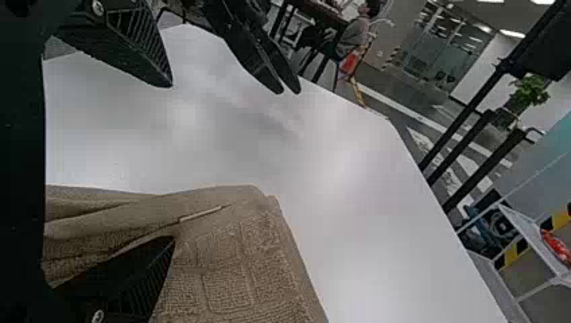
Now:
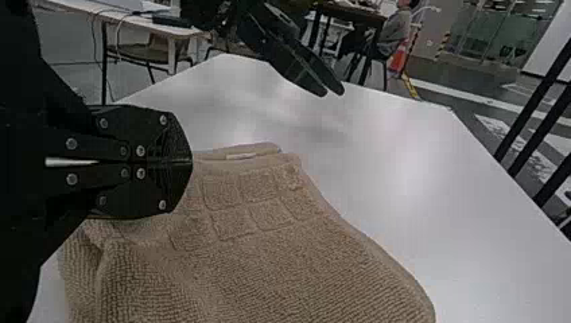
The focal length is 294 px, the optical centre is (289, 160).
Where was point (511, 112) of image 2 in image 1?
[435, 130]
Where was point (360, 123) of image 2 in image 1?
[310, 123]
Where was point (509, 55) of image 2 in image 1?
[442, 80]
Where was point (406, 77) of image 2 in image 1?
[354, 81]
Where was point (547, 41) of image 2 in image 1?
[472, 74]
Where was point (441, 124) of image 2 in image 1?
[379, 135]
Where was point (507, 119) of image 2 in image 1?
[431, 136]
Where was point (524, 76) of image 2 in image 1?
[451, 100]
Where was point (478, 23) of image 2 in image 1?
[423, 45]
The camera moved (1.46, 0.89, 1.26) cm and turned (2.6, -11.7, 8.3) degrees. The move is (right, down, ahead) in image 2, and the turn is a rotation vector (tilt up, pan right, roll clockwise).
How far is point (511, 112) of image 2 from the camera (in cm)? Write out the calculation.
Match in image 1: (435, 130)
Lens distortion: small
With the camera's turn undone = (435, 130) rotated by (-2.6, 11.7, -8.3) degrees = (512, 112)
Disparity in x = 512 − 511 = 1 px, too small to triangulate
Estimated depth ≈ 448.3 cm
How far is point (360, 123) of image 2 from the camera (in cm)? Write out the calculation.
Match in image 1: (310, 123)
Lens distortion: small
With the camera's turn undone = (310, 123) rotated by (-2.6, 11.7, -8.3) degrees = (367, 128)
Disparity in x = 367 − 360 = 7 px, too small to triangulate
Estimated depth ≈ 52.0 cm
